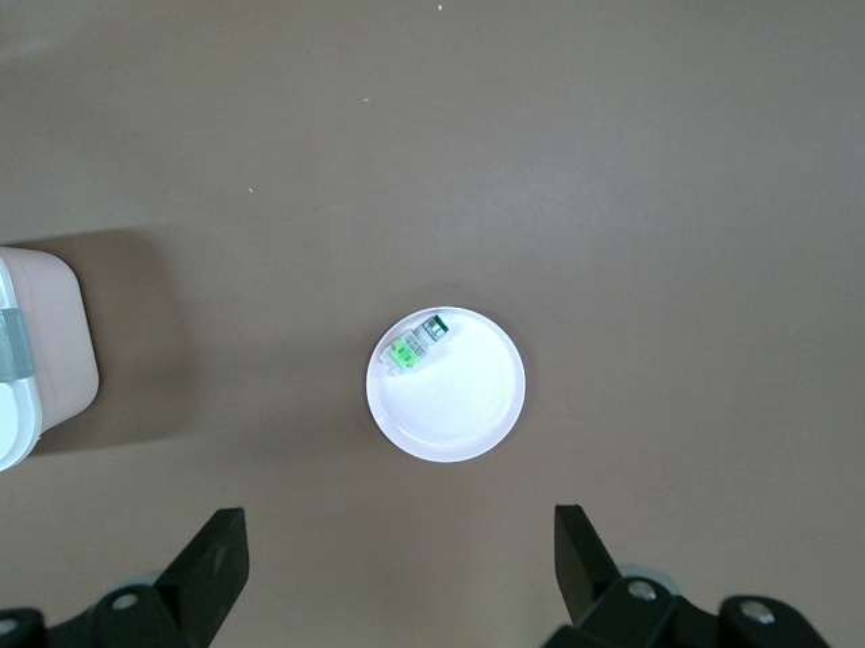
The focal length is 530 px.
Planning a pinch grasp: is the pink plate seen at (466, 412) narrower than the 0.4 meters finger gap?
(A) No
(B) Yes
B
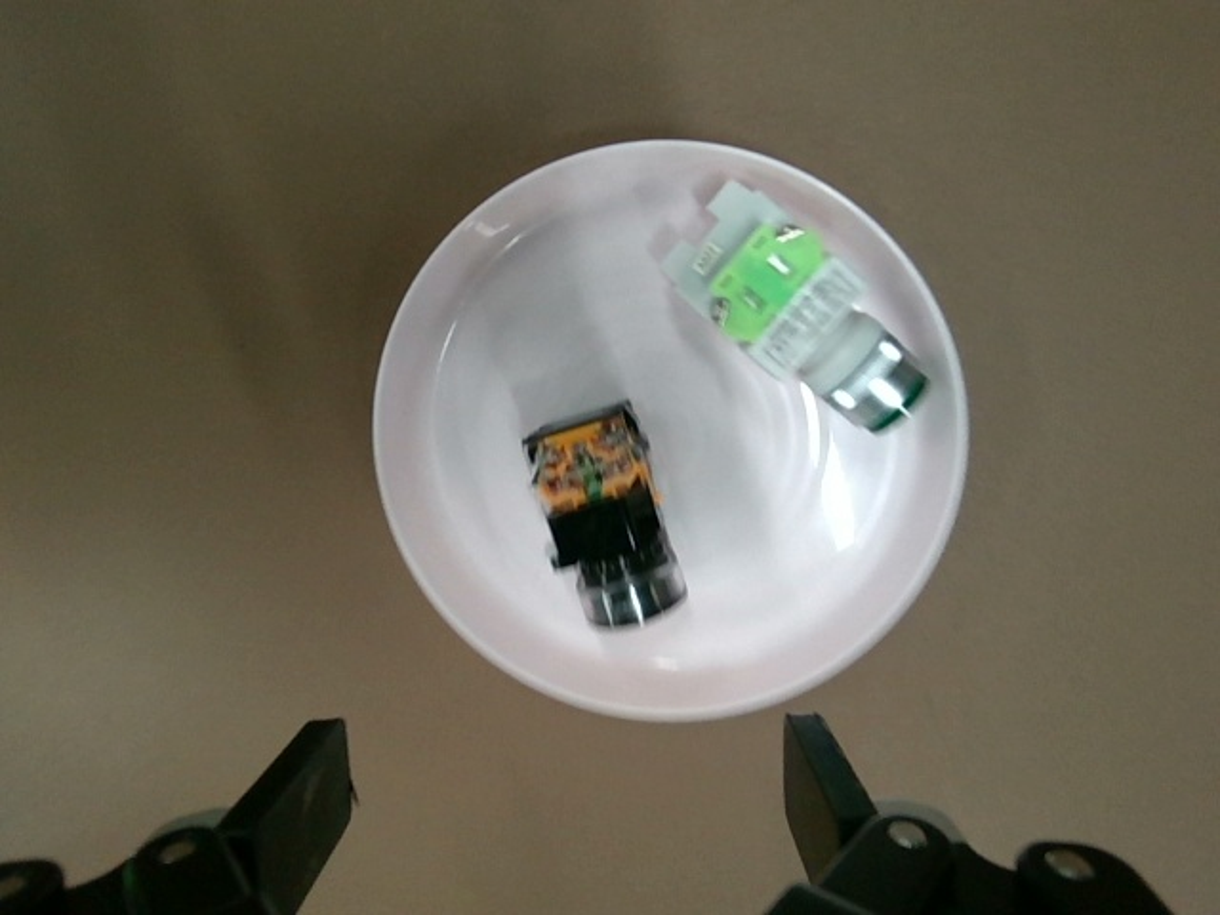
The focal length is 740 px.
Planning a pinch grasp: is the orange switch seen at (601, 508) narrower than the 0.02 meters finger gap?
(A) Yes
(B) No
B
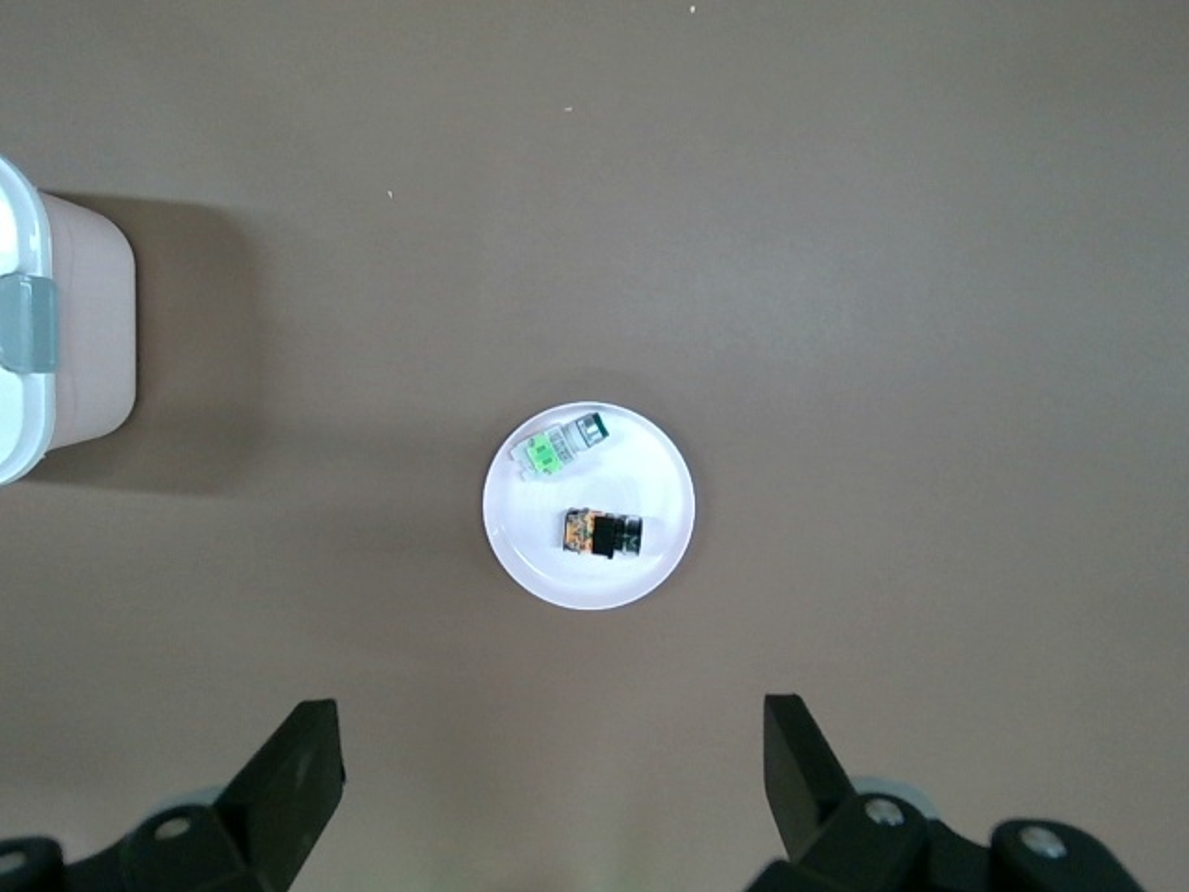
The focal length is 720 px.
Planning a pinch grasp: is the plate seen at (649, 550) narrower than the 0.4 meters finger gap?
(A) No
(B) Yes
B
